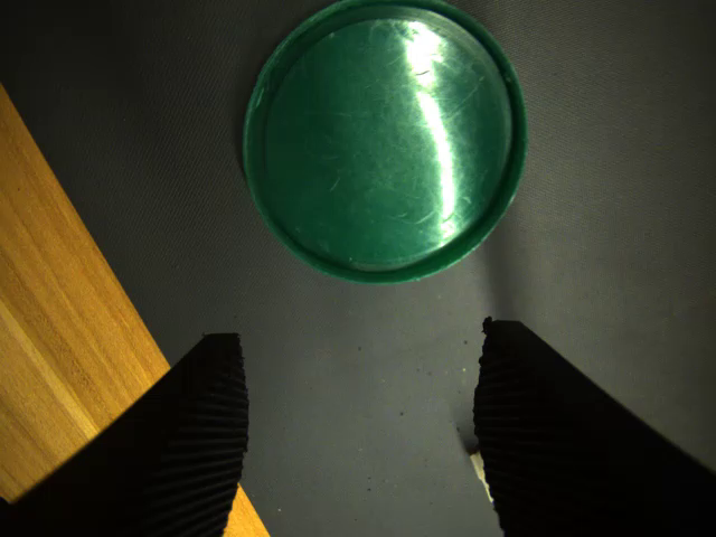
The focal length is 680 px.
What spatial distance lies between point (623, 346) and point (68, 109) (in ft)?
0.78

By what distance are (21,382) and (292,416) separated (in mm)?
116

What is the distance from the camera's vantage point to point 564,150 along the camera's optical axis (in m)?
0.25

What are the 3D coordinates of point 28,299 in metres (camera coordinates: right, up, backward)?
(-0.133, -0.012, -0.275)

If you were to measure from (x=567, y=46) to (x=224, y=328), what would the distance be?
167 millimetres

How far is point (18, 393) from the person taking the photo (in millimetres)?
296

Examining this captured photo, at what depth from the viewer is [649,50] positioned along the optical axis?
0.24 m

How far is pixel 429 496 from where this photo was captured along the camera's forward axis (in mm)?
324

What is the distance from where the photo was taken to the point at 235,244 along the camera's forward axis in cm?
26.1

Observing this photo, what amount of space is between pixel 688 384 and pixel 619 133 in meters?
0.13

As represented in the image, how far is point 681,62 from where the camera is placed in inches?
9.32

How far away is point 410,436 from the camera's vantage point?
30.8 centimetres

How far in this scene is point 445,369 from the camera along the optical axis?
0.29 metres

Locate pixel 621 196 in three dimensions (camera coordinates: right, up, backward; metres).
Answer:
(0.099, 0.028, -0.258)

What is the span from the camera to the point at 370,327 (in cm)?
28.1

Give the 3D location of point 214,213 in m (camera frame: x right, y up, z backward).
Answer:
(-0.055, 0.021, -0.256)

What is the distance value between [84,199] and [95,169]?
0.01m
